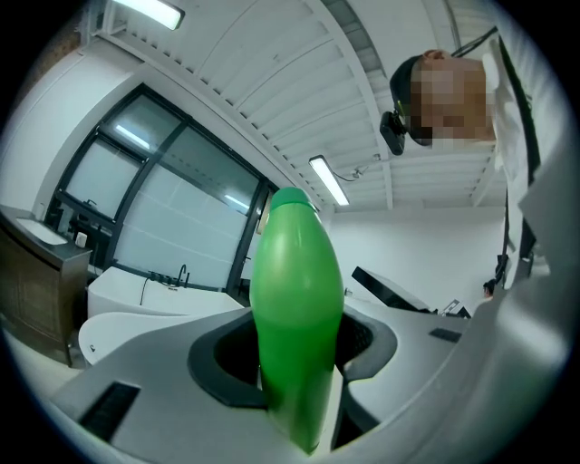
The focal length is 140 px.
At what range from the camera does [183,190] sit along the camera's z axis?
136.8cm

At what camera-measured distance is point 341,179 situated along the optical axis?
219.3 centimetres

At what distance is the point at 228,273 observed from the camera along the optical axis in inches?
72.02

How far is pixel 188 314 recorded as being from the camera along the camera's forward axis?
0.825m

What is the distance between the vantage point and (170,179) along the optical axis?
124.3 centimetres

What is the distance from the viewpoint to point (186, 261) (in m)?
1.381

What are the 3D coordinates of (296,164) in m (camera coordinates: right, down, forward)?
(0.130, -1.089, 2.185)

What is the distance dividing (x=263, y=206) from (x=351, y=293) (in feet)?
7.243

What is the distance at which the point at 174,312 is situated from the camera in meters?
0.751

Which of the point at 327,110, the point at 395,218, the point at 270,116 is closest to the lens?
the point at 327,110

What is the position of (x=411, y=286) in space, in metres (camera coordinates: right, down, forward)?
(1.958, 0.931, 1.645)

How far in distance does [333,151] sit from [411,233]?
1913mm

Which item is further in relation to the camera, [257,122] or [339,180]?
[339,180]

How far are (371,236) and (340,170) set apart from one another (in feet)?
4.394

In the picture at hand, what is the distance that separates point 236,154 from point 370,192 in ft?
7.790

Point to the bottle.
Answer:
[296,308]

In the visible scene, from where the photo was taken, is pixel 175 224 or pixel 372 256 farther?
pixel 372 256

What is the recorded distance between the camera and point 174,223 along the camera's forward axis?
1.294 m
